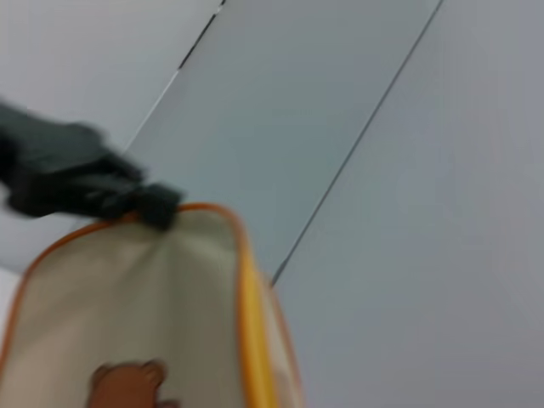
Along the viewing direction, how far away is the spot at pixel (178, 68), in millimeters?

874

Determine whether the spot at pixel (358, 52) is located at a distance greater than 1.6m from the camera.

nope

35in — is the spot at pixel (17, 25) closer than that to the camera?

yep

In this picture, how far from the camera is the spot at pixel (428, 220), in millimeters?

544

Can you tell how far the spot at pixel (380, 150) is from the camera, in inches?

23.8

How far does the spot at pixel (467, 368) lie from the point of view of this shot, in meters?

0.472

